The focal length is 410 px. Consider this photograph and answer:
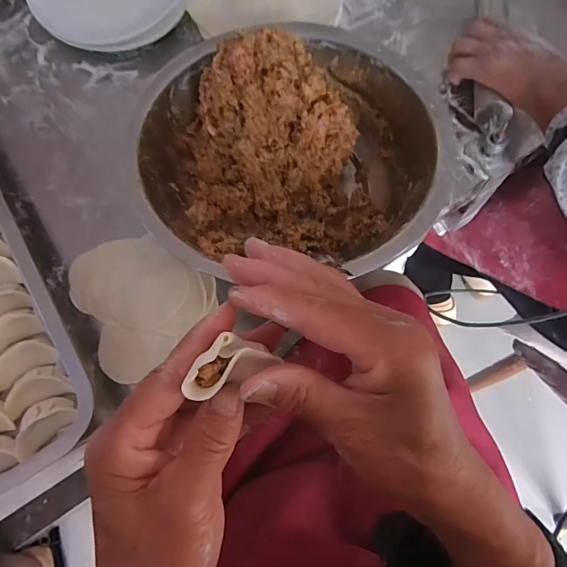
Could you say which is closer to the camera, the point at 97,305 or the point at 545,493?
the point at 97,305

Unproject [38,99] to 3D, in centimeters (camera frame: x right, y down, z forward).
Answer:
(-30.3, -22.9, 50.6)

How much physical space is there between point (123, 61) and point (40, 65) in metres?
0.108

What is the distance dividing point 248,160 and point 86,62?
0.321m

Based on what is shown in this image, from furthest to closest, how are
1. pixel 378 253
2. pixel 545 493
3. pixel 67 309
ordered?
pixel 545 493 → pixel 67 309 → pixel 378 253

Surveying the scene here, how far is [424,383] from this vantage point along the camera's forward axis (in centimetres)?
17.5

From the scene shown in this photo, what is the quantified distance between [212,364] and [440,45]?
0.539m

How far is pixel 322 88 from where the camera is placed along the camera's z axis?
0.356 meters

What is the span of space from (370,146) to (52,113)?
15.17 inches

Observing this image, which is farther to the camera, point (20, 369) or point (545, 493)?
point (545, 493)

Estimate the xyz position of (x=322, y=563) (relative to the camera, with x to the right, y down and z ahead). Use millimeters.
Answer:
(29, 209, 304)

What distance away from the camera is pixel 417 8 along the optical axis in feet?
1.817

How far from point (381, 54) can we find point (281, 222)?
0.190 meters

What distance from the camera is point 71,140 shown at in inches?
18.93

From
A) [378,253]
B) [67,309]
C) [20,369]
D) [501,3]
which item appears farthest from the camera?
[501,3]

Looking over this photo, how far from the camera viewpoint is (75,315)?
1.309ft

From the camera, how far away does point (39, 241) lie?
1.423 ft

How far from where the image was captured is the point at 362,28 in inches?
21.03

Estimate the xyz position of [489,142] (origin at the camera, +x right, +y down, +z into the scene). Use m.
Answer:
(0.215, -0.147, 0.426)

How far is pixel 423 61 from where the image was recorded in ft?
1.677

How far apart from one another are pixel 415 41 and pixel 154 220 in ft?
1.398

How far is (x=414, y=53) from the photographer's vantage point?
515 millimetres

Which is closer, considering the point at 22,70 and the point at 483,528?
the point at 483,528
